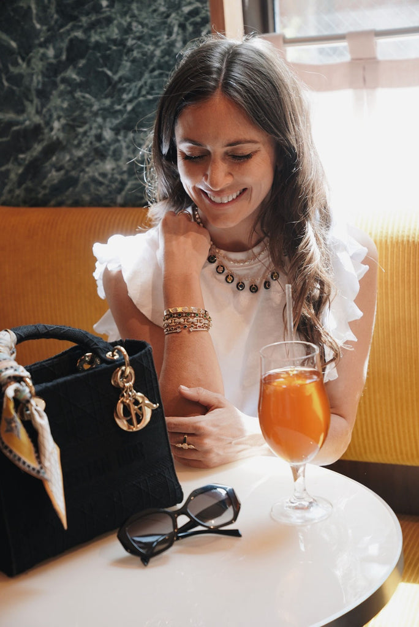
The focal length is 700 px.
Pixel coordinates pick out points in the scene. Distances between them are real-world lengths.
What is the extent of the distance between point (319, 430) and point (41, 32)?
6.12 feet

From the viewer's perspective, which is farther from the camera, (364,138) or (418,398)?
(364,138)

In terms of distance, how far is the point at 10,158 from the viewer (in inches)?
94.9

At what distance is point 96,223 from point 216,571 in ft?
4.93

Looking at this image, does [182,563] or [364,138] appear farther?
[364,138]

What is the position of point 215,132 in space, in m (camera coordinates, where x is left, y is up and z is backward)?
(-0.01, 0.37, -1.43)

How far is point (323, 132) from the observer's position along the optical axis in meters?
2.23

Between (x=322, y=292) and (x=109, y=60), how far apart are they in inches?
46.1

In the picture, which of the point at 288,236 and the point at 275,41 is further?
the point at 275,41

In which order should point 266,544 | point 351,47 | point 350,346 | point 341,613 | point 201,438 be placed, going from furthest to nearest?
point 351,47 → point 350,346 → point 201,438 → point 266,544 → point 341,613

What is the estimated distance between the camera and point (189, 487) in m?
1.05

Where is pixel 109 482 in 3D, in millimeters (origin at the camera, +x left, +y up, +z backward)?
(128, -218, -903)

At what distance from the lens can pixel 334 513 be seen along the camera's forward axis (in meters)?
0.93

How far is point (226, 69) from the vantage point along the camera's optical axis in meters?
1.47

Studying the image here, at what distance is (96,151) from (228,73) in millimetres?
953

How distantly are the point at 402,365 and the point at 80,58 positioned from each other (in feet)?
4.61

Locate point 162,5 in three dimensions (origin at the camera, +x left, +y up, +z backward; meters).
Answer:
(0.15, 0.94, -2.15)

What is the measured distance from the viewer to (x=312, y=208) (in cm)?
159

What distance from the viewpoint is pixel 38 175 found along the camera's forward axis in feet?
7.88

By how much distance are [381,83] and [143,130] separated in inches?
29.6

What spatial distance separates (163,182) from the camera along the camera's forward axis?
1709mm

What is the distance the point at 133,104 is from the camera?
7.36ft

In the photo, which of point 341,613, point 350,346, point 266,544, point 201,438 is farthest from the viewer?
point 350,346
